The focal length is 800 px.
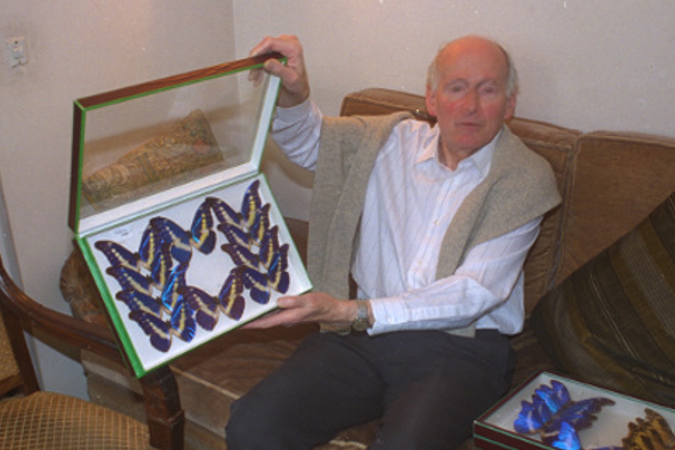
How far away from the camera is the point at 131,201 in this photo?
4.81 feet

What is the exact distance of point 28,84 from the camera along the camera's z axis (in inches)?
85.7

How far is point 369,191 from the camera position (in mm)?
2026

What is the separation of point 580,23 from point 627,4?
0.13m

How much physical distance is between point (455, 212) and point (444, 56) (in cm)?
38

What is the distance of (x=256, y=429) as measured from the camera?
5.48 ft

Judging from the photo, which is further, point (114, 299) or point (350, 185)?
point (350, 185)

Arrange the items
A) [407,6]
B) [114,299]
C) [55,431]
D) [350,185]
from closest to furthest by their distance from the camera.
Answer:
[114,299], [55,431], [350,185], [407,6]

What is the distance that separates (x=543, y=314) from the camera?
2.01 m

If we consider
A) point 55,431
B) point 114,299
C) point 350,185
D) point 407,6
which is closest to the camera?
point 114,299

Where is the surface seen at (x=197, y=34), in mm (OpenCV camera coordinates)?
(-471, -640, 2678)

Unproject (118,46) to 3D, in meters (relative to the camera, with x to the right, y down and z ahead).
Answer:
(-0.66, -0.54, 2.40)

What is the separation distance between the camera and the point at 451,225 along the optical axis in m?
1.84

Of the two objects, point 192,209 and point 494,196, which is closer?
point 192,209

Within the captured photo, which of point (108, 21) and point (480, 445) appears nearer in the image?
point (480, 445)

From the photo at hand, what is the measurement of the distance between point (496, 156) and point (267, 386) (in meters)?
0.75

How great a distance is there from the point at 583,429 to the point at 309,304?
1.98 ft

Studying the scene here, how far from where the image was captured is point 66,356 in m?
2.44

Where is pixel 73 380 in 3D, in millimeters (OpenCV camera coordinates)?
(-829, 489, 2502)

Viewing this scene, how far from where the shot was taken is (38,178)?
2261mm

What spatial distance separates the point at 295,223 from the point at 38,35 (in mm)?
958

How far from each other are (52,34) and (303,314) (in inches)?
46.1

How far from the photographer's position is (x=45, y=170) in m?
2.27
